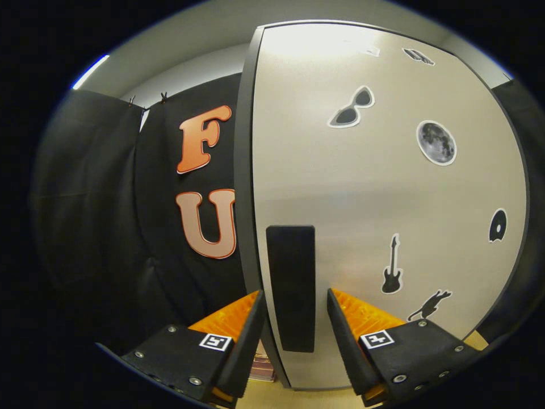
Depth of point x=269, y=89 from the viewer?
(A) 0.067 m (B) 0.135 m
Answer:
B
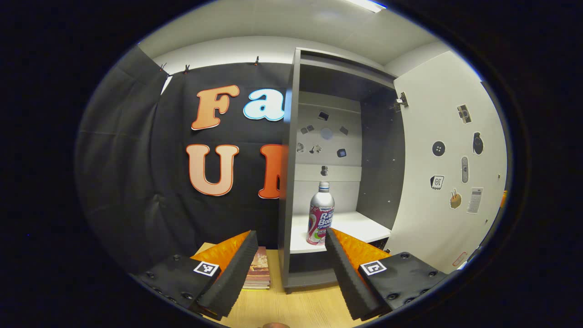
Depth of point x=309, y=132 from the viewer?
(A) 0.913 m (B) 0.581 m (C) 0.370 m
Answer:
B
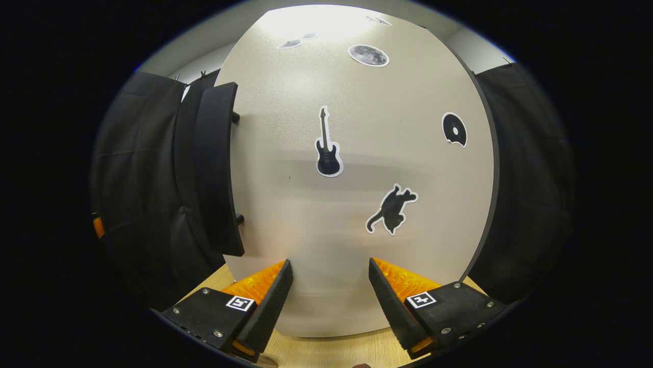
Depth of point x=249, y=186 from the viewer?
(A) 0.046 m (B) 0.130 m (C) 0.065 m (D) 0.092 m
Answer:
B
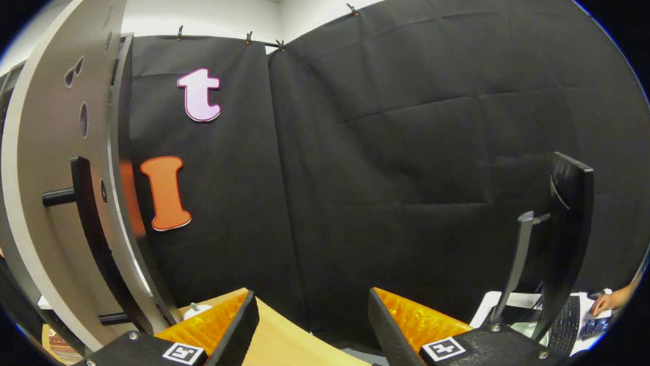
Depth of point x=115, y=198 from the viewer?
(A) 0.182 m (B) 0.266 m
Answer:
B
